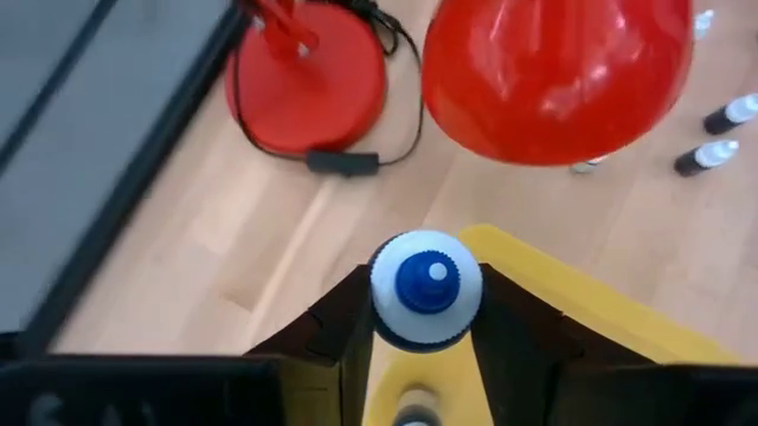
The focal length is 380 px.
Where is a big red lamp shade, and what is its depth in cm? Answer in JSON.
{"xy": [553, 75], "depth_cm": 14.7}
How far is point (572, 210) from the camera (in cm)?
31.7
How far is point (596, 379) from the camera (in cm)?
4.7
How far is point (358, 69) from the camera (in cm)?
33.1
